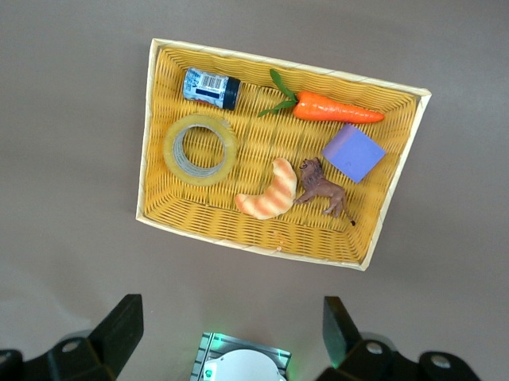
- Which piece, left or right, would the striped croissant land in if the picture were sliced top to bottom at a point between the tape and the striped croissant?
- Right
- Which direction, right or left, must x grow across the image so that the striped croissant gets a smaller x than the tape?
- Left
